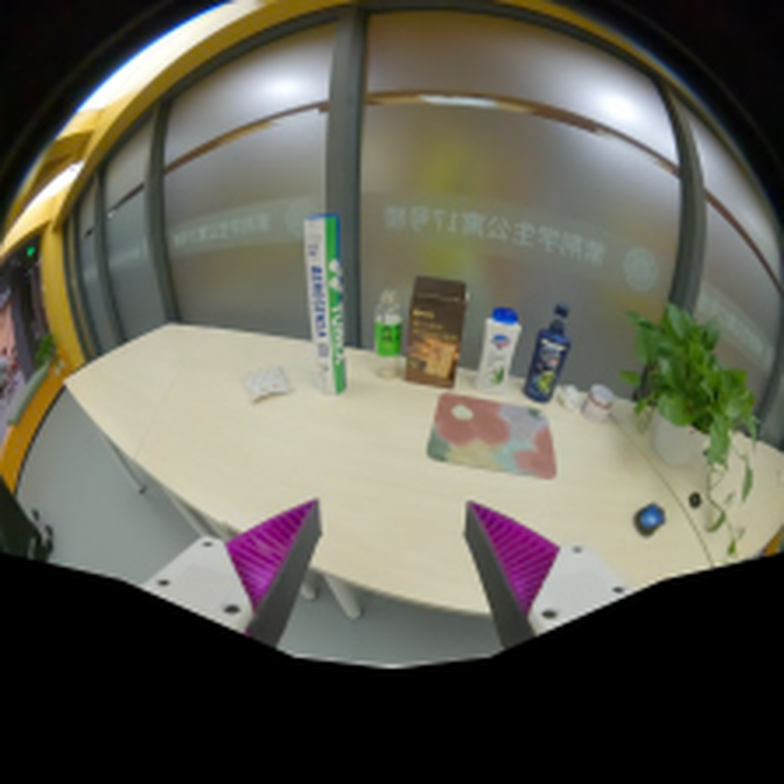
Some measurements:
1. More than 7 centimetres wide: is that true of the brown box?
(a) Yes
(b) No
a
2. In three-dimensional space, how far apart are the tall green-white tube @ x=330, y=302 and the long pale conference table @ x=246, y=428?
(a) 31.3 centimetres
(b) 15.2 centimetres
a
